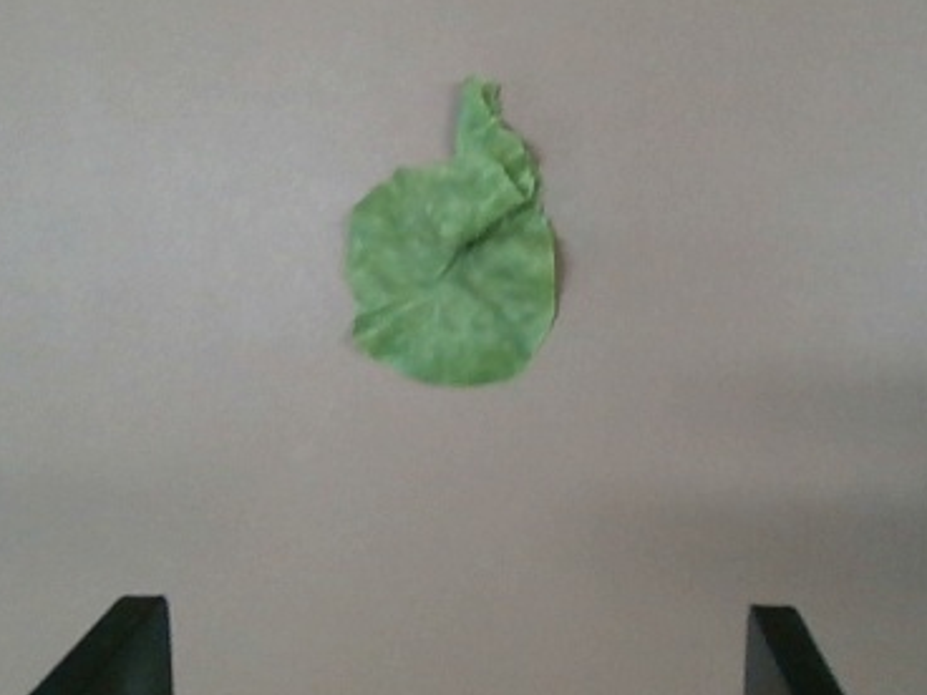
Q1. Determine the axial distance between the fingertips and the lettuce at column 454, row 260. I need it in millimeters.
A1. Roughly 313 mm ahead of the tips.

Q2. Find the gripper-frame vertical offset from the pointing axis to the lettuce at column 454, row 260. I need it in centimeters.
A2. Go 4.6 cm up.

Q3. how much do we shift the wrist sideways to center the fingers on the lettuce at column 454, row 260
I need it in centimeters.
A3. 2.3 cm to the left.

